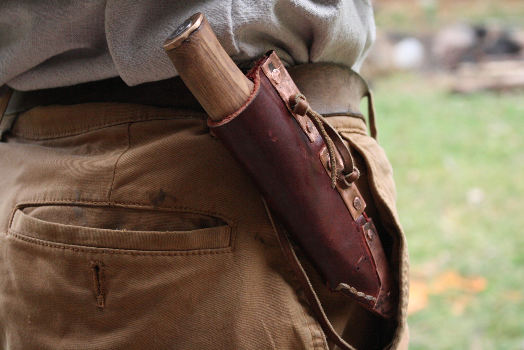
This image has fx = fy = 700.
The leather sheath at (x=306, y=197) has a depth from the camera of 43 centimeters.
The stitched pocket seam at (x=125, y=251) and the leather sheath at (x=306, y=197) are 11 centimeters apart.
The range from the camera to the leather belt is 46 centimeters.
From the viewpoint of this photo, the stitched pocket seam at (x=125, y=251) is 42 centimeters away.
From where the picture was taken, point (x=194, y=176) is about 43 centimeters away.
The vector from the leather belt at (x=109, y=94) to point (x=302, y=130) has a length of 13 centimeters.
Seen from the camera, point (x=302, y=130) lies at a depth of 42 centimeters.
